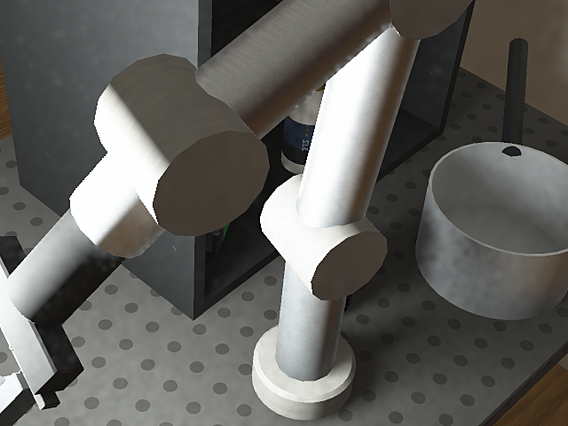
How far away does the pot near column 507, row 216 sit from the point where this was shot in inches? 42.4
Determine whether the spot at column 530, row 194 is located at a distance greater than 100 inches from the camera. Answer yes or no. no
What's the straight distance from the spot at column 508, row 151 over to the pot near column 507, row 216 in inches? 3.4
